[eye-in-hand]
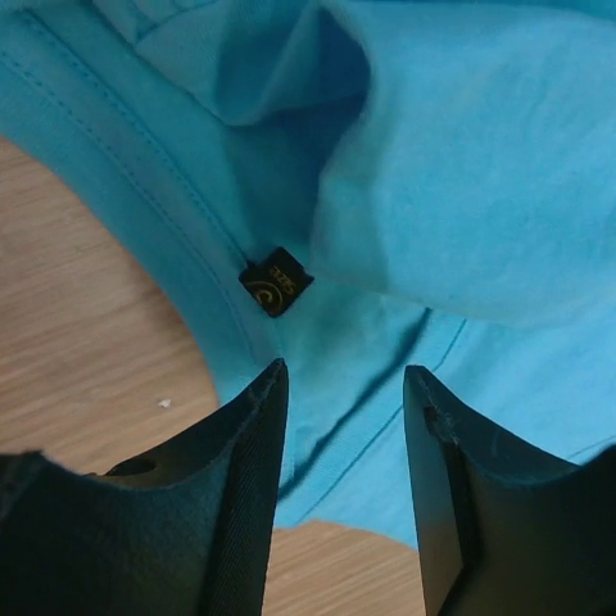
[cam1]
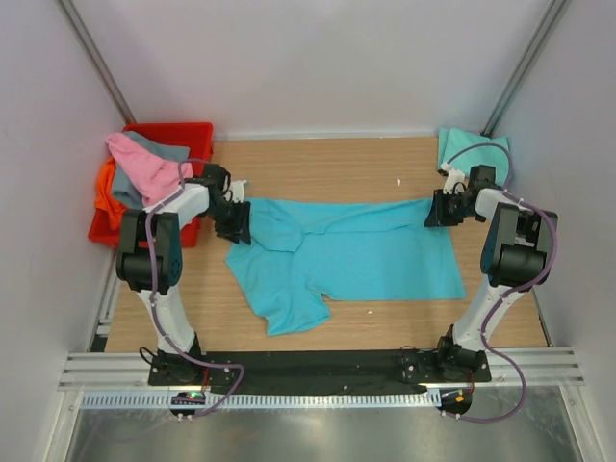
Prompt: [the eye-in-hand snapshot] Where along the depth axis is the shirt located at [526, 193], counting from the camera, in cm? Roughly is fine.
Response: 13 centimeters.

